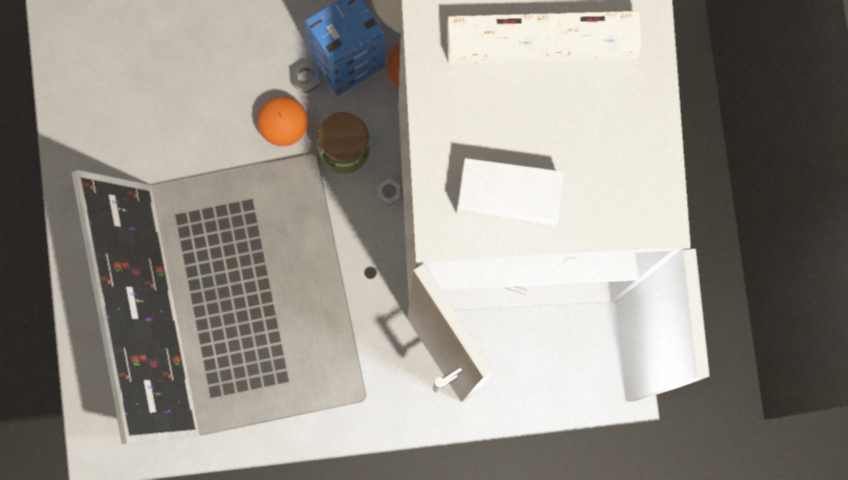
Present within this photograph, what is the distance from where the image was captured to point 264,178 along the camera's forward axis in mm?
2555

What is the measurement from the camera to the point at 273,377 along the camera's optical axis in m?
2.52

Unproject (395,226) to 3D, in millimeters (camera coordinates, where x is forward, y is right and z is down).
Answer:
(2562, -40, -19)

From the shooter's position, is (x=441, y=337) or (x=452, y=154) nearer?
(x=452, y=154)

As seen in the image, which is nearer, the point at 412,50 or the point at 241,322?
the point at 412,50

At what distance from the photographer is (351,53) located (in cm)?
239.1

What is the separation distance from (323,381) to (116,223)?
36.3 centimetres

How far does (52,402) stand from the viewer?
3.15m

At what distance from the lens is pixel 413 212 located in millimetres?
1976

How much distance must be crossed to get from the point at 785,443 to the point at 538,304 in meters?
0.83

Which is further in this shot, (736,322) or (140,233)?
(736,322)

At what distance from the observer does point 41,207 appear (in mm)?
3196

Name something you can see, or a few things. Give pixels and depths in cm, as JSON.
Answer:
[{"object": "nut", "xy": [394, 186], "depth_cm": 255.2}]

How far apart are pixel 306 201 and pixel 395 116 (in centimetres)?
17.7

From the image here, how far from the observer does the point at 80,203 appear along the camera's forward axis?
91.97 inches

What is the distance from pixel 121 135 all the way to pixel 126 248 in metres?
0.22

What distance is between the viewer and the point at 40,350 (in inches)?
124.47

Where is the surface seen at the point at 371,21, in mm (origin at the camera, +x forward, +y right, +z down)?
(2397, -69, -289)
